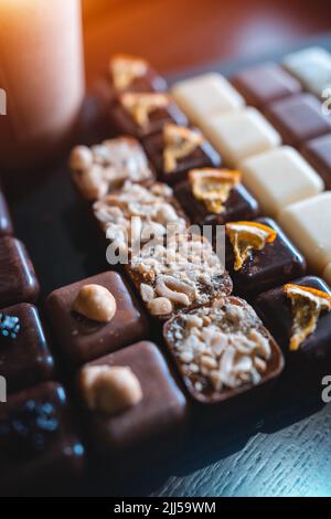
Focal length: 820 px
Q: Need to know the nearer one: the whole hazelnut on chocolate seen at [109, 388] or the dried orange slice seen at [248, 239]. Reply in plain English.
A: Looks like the whole hazelnut on chocolate.
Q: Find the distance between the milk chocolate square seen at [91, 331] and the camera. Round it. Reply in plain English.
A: It's 0.23 m away.
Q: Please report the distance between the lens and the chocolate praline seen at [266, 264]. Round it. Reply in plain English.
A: About 0.24 m.
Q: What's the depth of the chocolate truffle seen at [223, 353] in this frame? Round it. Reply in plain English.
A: Its depth is about 0.22 m.
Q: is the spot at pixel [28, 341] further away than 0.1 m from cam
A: Yes.
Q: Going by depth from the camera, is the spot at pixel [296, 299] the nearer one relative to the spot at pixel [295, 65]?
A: Yes.
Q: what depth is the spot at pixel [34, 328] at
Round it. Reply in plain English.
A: Roughly 0.23 m from the viewpoint.
